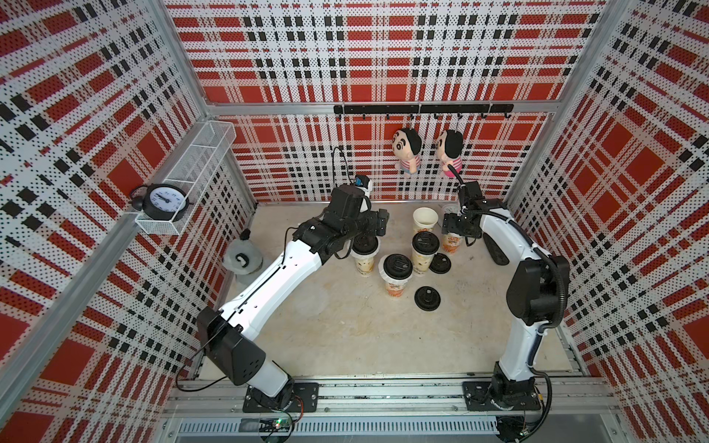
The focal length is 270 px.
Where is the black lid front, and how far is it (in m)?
(427, 298), 0.926 m
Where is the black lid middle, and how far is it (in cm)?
(397, 265), 81.1 cm
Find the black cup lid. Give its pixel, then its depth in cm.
(366, 243), 86.3 cm
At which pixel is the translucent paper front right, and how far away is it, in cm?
(384, 275), 80.9 cm
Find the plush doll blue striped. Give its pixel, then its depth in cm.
(406, 148), 93.3 cm
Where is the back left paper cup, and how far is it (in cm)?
(424, 217), 97.7 cm
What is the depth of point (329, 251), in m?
0.523
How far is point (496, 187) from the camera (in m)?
1.226
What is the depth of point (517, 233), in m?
0.593
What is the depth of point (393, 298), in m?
0.927
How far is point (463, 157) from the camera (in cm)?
111.3
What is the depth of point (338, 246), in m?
0.543
